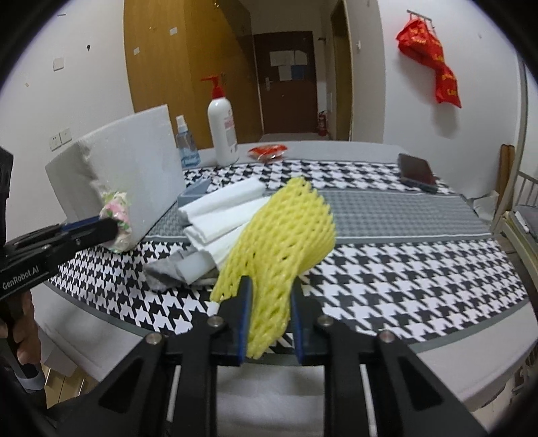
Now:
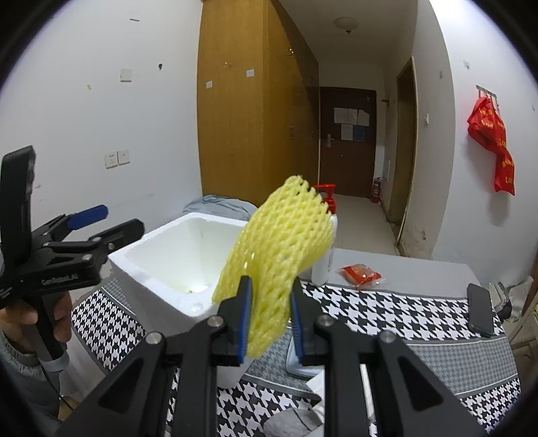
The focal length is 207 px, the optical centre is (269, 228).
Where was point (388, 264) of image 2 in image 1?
[301, 145]
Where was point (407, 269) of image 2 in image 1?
[323, 146]
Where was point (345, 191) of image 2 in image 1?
[291, 129]
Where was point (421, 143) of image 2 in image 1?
[356, 69]
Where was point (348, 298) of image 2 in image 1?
[253, 168]
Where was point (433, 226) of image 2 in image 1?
[376, 140]
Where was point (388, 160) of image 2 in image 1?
[330, 93]
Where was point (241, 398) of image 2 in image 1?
[138, 255]
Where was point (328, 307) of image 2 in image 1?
[231, 176]
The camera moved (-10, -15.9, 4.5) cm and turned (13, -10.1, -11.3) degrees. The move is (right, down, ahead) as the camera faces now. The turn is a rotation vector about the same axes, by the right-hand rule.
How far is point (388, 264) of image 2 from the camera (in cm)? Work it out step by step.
Same point in image 1: (301, 145)
Lens distortion: too large to triangulate
Depth ≈ 45.2 cm
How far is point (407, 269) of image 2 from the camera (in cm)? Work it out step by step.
Same point in image 1: (323, 146)
Lens distortion: too large to triangulate
Depth ≈ 42.3 cm
